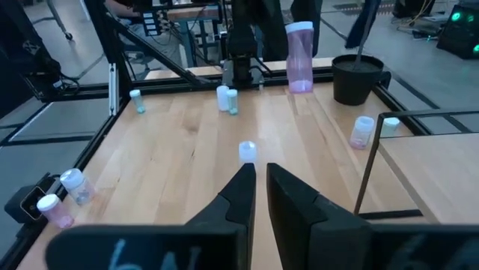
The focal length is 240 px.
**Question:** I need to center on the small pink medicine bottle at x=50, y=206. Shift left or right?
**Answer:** left

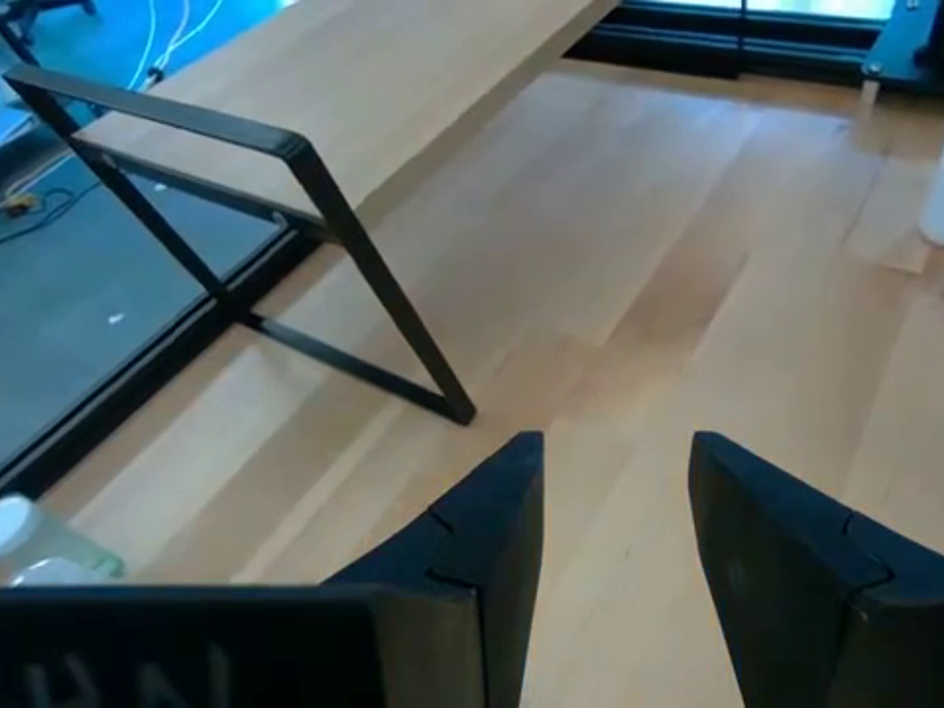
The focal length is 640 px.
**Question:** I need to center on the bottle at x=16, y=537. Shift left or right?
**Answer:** left

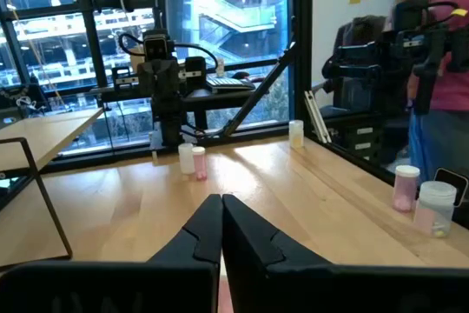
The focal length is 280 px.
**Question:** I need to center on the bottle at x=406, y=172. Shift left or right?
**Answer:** right

